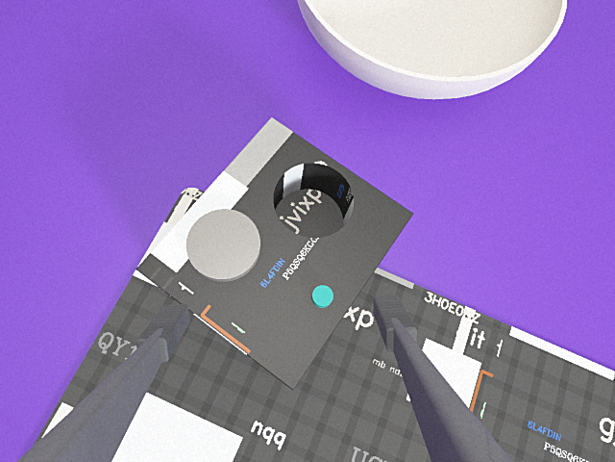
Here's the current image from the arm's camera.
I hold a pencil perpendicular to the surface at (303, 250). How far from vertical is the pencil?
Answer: about 0°
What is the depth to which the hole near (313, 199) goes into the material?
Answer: about 3.8 cm
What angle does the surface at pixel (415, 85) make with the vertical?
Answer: about 5°
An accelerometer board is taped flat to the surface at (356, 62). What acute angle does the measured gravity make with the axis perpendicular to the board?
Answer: about 85°
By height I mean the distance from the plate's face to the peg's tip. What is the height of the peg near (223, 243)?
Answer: about 0.6 cm
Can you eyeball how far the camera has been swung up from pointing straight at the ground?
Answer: about 19°
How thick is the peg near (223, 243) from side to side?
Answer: about 3.9 cm
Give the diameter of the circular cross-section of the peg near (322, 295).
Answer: about 1.1 cm
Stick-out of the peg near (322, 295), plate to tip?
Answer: about 0.6 cm
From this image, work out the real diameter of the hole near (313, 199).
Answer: about 4.6 cm
